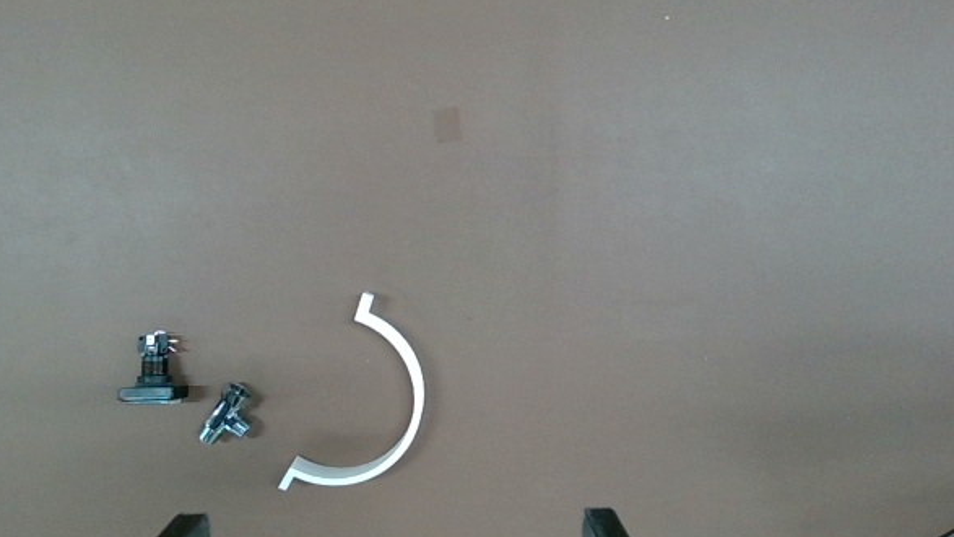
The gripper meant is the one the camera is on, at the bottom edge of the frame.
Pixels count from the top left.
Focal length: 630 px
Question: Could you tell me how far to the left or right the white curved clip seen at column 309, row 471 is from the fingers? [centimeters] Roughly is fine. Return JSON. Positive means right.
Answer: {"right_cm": -11}

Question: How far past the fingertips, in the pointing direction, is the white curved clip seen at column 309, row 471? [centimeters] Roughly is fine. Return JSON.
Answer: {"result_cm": 40}

